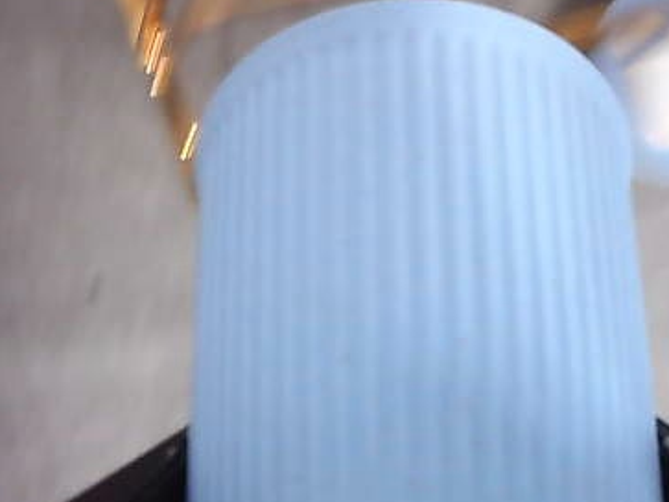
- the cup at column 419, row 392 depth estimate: 89 millimetres
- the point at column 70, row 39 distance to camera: 305 millimetres
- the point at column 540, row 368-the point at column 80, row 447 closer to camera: The point at column 540, row 368
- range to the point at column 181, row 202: 317 millimetres
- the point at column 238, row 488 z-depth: 95 millimetres
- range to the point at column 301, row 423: 92 millimetres
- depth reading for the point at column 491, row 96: 102 millimetres
